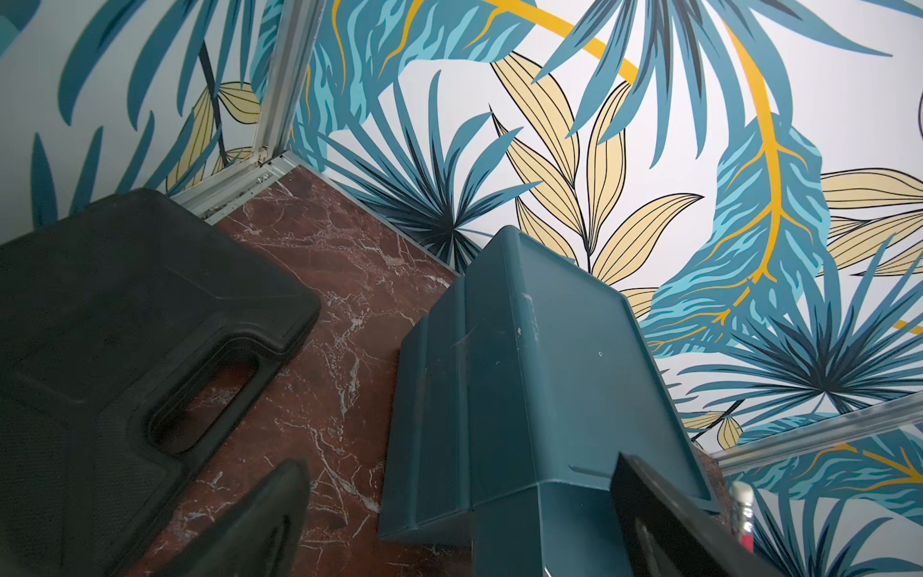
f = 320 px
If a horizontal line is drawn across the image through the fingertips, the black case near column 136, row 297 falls above it.
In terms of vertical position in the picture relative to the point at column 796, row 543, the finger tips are further up.
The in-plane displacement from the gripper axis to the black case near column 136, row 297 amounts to 242 millimeters left and 27 millimeters down.
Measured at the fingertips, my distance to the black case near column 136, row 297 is 285 millimeters.
